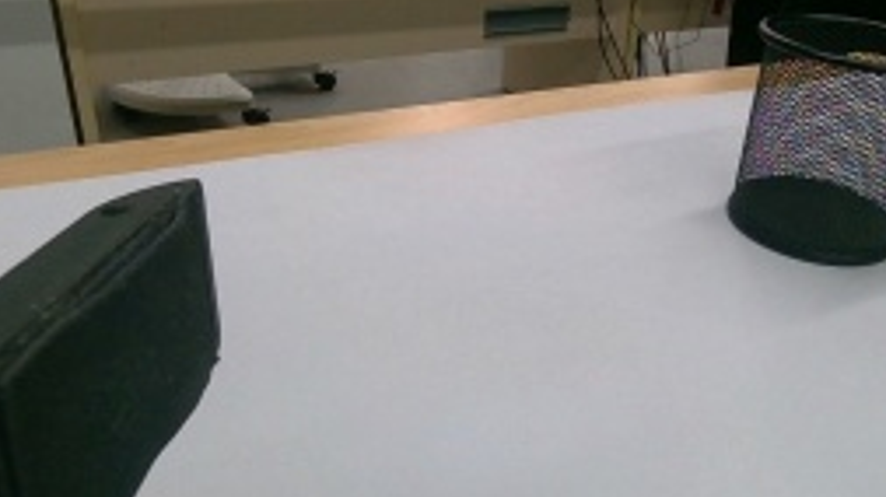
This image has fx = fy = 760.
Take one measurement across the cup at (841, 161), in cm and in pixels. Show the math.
True size ≈ 12.3 cm
Edges: (823, 264), (867, 22)
Apparent size = sqrt((867 - 823)^2 + (264 - 22)^2) = 246 px
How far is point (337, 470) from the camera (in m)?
0.229
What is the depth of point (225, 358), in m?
0.272
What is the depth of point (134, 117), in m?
1.974
